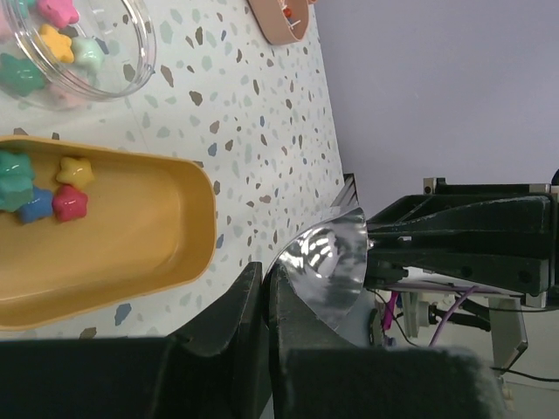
**Question:** The orange tray at pixel <144, 240> sideways from the fingers: how far? I need it in centimetres. A rough figure will do. Spell it out.
**Answer:** Eleven centimetres to the left.

**Question:** The jar — how far ahead of the fingertips along the approach axis? I need it in centimetres. A rough figure will do. Spell it out.
**Answer:** Fourteen centimetres.

**Question:** Say whether the arm needs to shift left or right to align with the jar.
**Answer:** Left.

